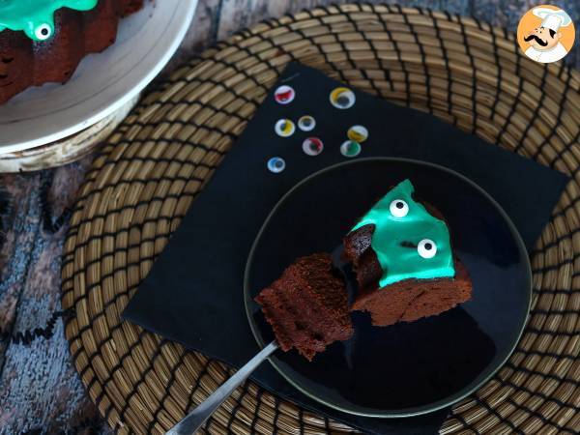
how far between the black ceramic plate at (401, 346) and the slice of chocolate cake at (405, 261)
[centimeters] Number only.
6.7

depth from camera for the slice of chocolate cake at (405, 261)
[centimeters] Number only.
68.7

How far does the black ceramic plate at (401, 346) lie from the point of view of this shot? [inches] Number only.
28.3

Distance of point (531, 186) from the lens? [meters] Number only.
0.764

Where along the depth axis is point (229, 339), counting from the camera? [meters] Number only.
0.734

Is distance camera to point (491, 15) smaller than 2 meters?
Yes.

